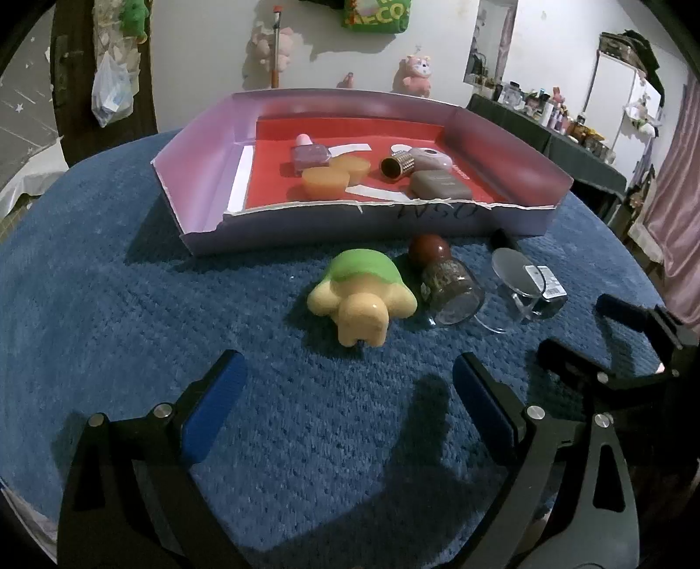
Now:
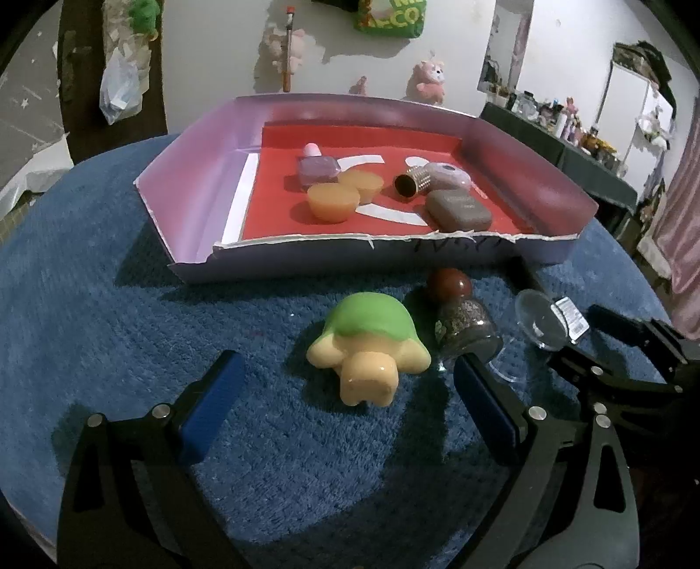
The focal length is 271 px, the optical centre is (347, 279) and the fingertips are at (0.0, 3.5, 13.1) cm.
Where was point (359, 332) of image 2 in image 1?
[352, 275]
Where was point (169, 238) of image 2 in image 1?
[180, 212]
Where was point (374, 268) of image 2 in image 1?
[364, 237]
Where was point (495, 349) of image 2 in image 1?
[478, 302]
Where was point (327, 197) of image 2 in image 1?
[319, 178]
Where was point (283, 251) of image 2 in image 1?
[284, 218]
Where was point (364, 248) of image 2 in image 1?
[354, 216]
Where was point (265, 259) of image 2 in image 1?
[268, 227]
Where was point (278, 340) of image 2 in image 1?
[281, 299]
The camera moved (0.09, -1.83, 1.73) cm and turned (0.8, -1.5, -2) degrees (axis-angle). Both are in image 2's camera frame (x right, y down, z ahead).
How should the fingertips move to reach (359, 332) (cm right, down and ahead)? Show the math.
In image 1: (352, 275)
Lens distortion: small
Corrected for the turn = (352, 275) rotated by (-0.8, 1.5, 2) degrees = (359, 279)
Disparity in y = 279 - 332 = -53 px
Pixels from centre = 279 - 279 = 0 px
Depth = (focal length * move down - pixels from centre * move ahead) / disparity = (271 * (-1.83) - 0 * 1.73) / (-53) = (-495.93 - 0) / (-53) = -495.93 / (-53) = 9.4 cm
Right of the camera = (x - centre x) * depth / focal length = (359 - 347) * 9.4 / 271 = 0.4 cm
Down from the camera = (y - centre y) * depth / focal length = (332 - 279) * 9.4 / 271 = 1.8 cm
From the fingertips = (right, down, depth) - fingertips = (0.4, 1.8, 9.4) - (0.0, 3.5, 13.1) = (0.4, -1.7, -3.7) cm
Between the fingers? no
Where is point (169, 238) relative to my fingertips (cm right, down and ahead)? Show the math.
In image 1: (180, 212)
Lens distortion: too large to triangulate
Depth ≈ 12.0 cm
Right of the camera ≈ -9.5 cm
Down from the camera ≈ -2.2 cm
From the fingertips = (right, down, depth) - fingertips = (-9.5, -2.2, 12.0) - (0.0, 3.5, 13.1) = (-9.5, -5.7, -1.1) cm
Between the fingers? no
